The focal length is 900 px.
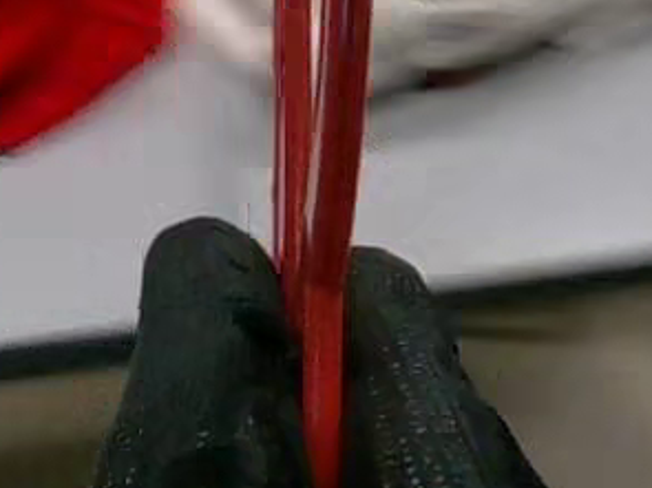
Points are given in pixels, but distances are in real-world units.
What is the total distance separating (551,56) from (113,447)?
332 mm

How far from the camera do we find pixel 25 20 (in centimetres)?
33.4

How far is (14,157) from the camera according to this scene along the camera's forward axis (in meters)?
0.305

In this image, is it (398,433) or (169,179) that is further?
(169,179)

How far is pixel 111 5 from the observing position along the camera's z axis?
332mm

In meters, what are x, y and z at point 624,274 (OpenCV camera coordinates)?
(0.086, 0.009, 0.276)

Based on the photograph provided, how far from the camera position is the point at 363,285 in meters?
0.078

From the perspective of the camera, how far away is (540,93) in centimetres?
34.5

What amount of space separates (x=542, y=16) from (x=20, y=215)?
0.192 m

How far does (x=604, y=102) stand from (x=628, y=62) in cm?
3.4

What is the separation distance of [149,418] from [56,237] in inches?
8.74

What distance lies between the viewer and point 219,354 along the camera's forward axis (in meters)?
0.067

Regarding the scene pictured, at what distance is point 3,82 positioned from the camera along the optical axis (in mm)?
313

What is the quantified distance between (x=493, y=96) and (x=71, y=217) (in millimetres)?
163

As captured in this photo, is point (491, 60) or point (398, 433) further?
point (491, 60)

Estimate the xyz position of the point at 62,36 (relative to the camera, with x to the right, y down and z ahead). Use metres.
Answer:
(-0.100, -0.079, 0.327)

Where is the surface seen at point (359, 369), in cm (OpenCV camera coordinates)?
(0.2, 1.0, 7.0)

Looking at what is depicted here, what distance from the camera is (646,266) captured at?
0.278m

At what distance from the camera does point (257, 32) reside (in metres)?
0.375
